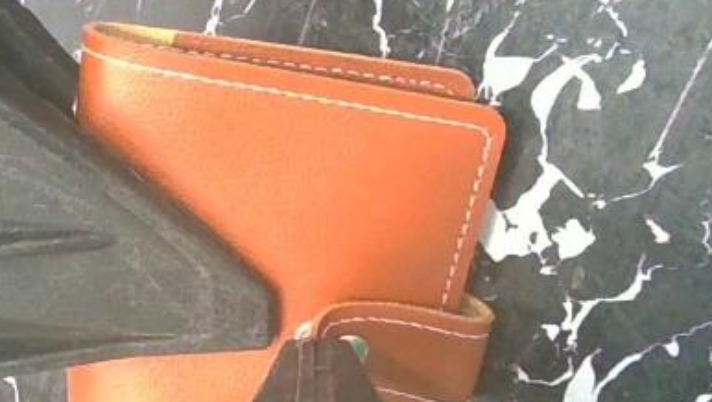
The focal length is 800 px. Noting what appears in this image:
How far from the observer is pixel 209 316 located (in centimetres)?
14.8

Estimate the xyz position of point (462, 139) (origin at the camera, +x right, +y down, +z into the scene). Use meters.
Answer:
(0.019, -0.011, 0.145)

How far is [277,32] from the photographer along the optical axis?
18.6 centimetres

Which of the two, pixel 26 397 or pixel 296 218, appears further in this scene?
pixel 26 397

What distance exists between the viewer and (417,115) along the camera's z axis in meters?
0.143

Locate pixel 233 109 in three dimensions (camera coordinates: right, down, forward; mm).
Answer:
(-22, -16, 140)

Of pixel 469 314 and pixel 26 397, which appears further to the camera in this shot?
pixel 26 397

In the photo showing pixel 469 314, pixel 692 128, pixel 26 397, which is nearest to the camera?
pixel 692 128

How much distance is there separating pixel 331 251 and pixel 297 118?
26 millimetres

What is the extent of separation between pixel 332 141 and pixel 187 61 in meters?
0.029

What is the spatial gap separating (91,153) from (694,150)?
102 millimetres

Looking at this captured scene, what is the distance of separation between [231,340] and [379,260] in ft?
0.104

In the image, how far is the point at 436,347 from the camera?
0.150 meters

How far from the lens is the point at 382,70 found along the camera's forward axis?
14.9cm

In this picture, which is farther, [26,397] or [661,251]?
[26,397]

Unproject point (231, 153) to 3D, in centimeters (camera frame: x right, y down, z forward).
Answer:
(-2.2, -0.8, 14.3)

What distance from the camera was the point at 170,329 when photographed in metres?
0.148

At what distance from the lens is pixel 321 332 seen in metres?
0.150

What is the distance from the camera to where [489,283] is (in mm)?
161

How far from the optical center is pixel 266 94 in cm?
14.0

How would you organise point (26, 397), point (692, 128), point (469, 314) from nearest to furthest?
point (692, 128)
point (469, 314)
point (26, 397)

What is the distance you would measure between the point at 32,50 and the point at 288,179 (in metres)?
0.054

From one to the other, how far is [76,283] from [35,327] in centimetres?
1.2
